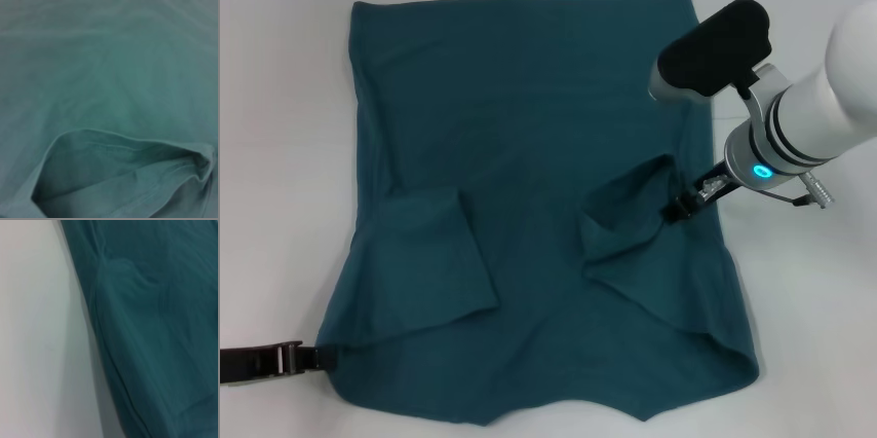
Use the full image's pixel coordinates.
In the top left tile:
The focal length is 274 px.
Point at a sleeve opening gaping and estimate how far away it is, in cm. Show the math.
Pixel: (121, 177)
Endpoints: (39, 173), (210, 173)
Apparent size = 210 - 39 = 171 px
Physical size ≈ 15.6 cm
Depth = focal length * physical size / apparent size = 274 * 15.6 / 171 = 25.0 cm
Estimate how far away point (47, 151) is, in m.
0.246
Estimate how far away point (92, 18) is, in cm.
33.8
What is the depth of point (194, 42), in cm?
34.8
